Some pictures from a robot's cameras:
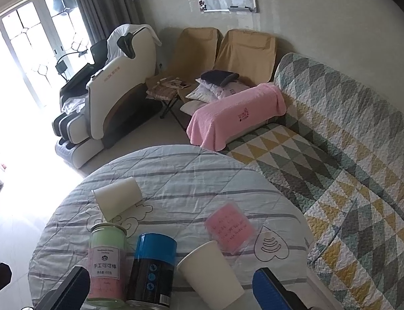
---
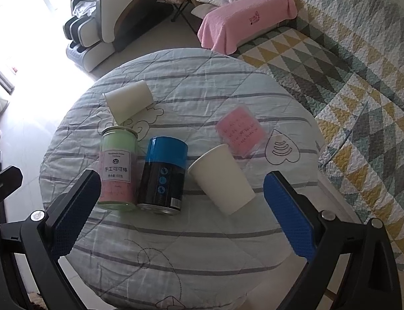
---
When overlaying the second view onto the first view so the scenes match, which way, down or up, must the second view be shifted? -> Down.
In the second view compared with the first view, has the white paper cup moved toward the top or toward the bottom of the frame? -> Toward the top.
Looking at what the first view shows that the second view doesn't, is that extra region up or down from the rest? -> Up.
